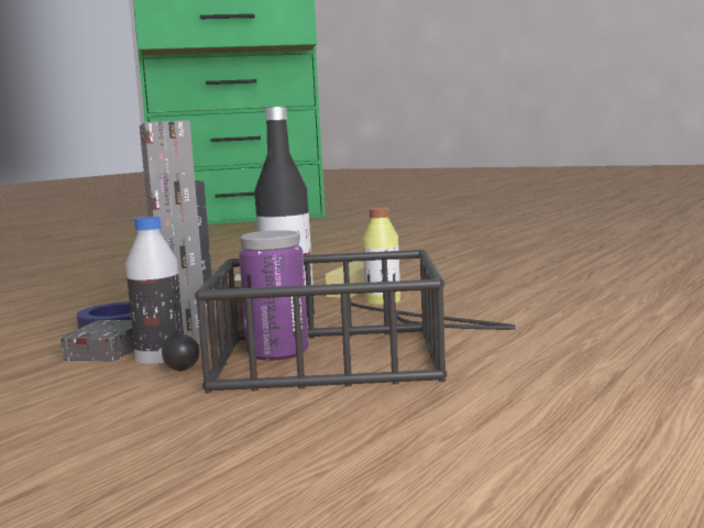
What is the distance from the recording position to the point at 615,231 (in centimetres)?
178.4

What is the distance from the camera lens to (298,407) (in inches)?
29.28

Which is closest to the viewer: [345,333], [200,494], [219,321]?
[200,494]

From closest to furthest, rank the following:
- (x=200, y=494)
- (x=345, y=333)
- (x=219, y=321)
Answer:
1. (x=200, y=494)
2. (x=345, y=333)
3. (x=219, y=321)

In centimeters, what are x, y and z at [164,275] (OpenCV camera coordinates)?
(-22.3, 1.4, 90.3)

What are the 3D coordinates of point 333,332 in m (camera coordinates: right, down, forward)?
(-0.024, 0.089, 0.985)

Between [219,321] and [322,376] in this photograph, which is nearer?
[322,376]

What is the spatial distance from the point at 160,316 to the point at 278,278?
6.02 inches

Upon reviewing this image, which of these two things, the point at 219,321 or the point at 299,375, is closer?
the point at 299,375

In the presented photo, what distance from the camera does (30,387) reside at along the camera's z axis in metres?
0.85

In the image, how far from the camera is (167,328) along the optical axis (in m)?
0.91

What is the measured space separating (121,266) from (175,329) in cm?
76.7

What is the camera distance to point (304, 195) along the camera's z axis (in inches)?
42.53

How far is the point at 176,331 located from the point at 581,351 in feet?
1.58

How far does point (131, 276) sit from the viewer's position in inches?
35.53

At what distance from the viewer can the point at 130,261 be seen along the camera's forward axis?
0.90 meters

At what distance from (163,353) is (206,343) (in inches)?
3.95

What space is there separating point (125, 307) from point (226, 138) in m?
1.21

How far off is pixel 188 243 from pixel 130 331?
135 mm

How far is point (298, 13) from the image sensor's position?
2145 millimetres

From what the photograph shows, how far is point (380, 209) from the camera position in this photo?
1151mm

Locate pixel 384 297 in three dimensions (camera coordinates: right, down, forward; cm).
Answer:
(4.2, 4.3, 98.0)
